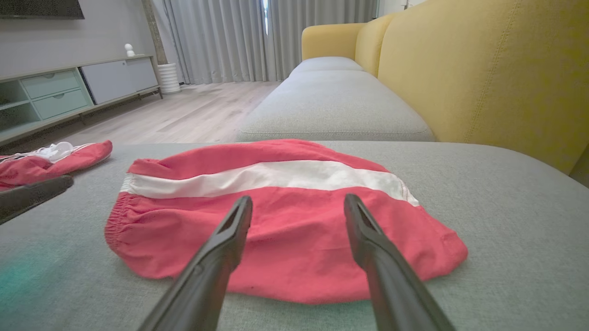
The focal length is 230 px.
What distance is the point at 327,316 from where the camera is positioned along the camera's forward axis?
0.527 ft

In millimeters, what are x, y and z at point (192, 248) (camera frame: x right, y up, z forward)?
(-87, -54, 190)

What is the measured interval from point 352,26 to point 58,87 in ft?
8.952

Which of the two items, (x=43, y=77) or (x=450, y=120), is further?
(x=43, y=77)

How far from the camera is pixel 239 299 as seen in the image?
6.80 inches

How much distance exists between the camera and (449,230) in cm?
20.1

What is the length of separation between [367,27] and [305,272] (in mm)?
2269

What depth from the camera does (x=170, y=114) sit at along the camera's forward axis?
2.147 metres

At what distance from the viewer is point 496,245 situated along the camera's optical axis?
201mm

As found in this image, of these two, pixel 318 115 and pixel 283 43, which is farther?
pixel 283 43

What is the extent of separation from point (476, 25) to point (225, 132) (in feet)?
4.861

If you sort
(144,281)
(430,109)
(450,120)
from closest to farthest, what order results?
1. (144,281)
2. (450,120)
3. (430,109)

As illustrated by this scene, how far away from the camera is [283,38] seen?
325.9 cm

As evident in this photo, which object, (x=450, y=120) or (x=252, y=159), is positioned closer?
(x=252, y=159)

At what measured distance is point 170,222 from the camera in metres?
0.191

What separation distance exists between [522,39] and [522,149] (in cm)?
23.6

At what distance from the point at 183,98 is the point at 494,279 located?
320.1 cm

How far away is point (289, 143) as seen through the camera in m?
0.265

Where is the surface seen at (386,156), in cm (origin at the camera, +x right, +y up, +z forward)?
(14.6, 4.4, 36.0)

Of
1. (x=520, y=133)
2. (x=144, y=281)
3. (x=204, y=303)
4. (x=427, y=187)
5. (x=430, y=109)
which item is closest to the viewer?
(x=204, y=303)

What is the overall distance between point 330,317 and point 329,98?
0.710 metres

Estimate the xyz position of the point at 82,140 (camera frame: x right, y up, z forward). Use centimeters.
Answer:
(-162.4, 32.9, 167.3)

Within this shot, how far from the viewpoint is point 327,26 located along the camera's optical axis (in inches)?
97.05
